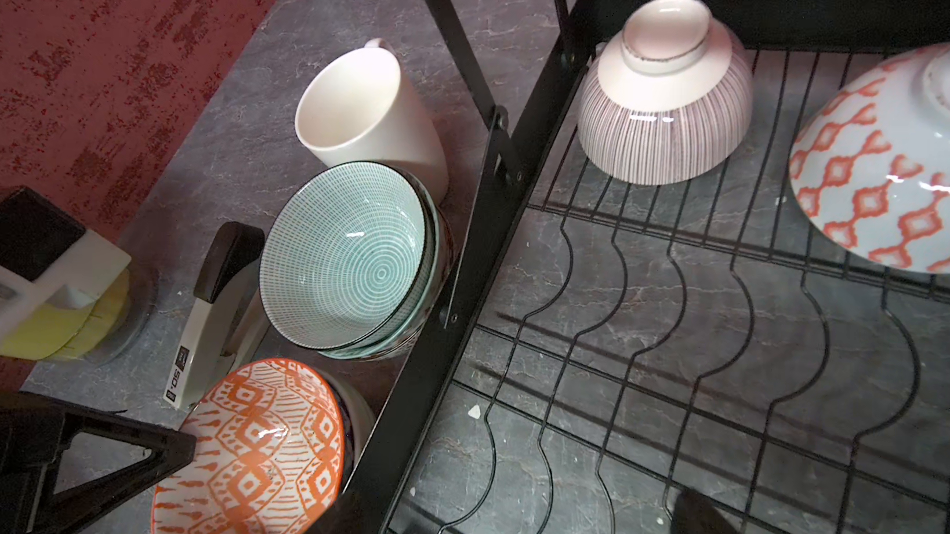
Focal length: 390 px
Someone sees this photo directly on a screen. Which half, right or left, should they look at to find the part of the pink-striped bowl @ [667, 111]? right
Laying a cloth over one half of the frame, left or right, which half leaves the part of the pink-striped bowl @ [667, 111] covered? right
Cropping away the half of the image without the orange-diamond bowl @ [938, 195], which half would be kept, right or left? right
